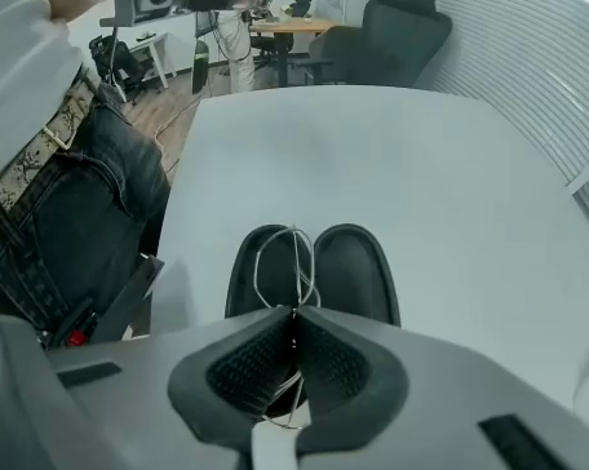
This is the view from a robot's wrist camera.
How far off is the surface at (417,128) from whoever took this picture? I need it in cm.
~32.2 cm.
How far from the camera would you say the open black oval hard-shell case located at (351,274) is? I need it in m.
~0.181 m.
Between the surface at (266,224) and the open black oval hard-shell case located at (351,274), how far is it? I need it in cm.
~11.3 cm.
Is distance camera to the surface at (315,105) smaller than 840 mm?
Yes.
